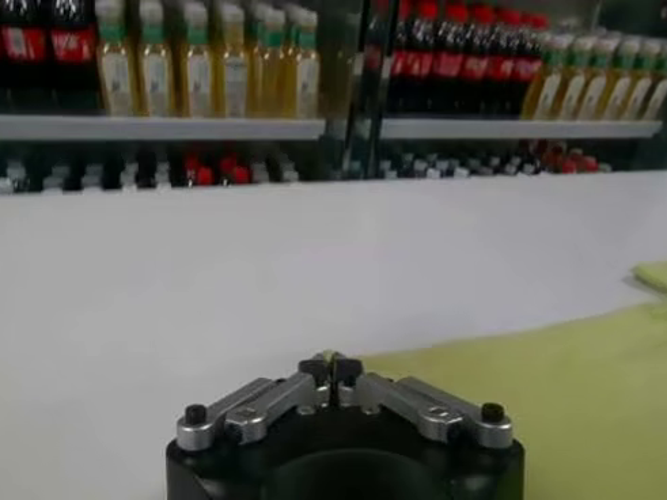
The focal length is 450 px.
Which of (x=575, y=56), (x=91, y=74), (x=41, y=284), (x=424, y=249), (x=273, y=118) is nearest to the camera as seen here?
(x=41, y=284)

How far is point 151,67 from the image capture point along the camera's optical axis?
2.611 ft

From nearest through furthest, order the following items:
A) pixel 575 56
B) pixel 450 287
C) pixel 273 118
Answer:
pixel 450 287 < pixel 273 118 < pixel 575 56

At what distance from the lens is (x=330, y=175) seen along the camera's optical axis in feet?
3.148

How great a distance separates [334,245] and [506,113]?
0.947m

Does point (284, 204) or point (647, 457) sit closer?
point (647, 457)

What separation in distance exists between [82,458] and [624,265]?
1.343 feet

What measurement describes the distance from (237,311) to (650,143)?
1.470 m

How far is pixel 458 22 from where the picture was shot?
986mm

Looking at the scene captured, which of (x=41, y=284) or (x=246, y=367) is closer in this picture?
(x=246, y=367)

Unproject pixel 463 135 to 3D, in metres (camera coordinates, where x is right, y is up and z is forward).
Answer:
(0.302, 0.268, 1.074)

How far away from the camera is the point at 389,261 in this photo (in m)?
0.342

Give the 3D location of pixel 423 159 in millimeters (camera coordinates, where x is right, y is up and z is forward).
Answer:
(239, 243, 1234)

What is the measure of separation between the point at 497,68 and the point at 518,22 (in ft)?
0.337

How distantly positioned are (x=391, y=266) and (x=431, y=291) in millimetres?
36

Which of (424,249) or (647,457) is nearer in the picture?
(647,457)

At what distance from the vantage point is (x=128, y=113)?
2.661 feet

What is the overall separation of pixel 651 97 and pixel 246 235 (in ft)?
4.408

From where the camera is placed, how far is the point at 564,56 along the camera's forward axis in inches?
44.08

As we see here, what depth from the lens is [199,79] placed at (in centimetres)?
83.3

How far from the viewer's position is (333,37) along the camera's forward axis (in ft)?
2.871

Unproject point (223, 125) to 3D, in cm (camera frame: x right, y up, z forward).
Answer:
(-21.5, 24.1, 86.1)

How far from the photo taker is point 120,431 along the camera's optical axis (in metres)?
0.186
